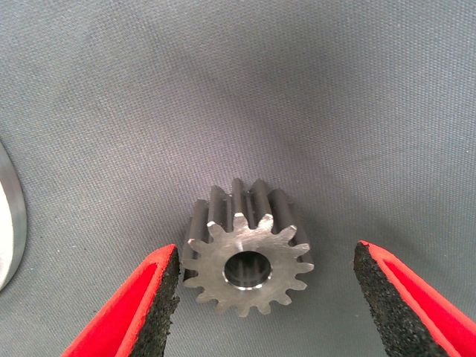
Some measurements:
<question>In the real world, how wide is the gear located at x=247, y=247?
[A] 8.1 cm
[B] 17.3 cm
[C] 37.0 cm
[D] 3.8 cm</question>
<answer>[D] 3.8 cm</answer>
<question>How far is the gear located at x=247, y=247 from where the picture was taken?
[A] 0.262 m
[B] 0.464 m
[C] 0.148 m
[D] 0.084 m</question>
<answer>[D] 0.084 m</answer>
